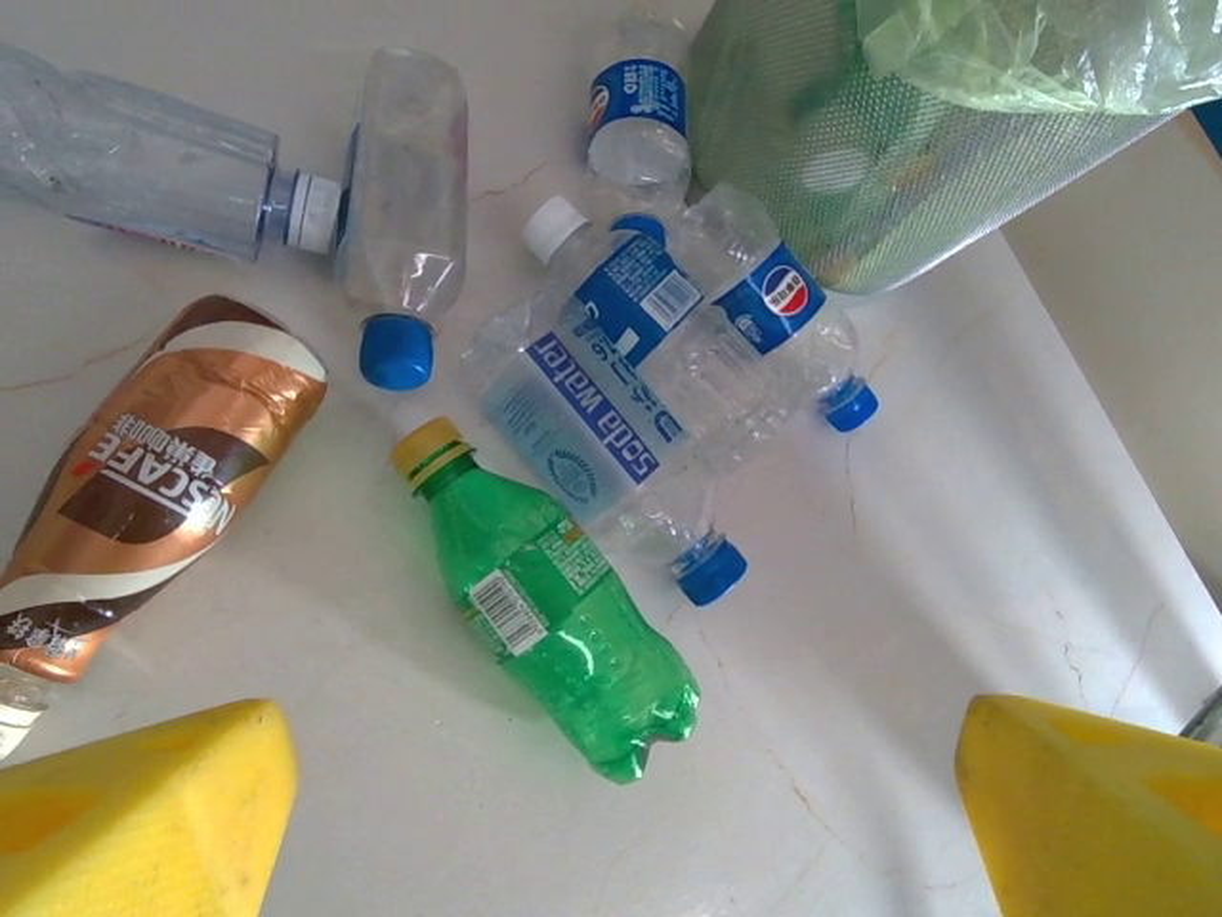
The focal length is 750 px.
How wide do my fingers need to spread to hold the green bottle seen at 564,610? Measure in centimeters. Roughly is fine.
Roughly 6 centimeters.
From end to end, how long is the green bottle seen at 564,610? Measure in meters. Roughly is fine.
About 0.14 meters.
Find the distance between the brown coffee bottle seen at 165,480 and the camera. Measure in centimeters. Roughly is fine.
That's 24 centimeters.
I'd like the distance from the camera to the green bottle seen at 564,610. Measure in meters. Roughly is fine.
Around 0.28 meters.
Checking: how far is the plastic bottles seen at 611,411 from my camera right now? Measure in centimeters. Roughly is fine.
Looks like 32 centimeters.
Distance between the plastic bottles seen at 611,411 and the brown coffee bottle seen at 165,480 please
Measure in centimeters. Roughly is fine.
I get 17 centimeters.
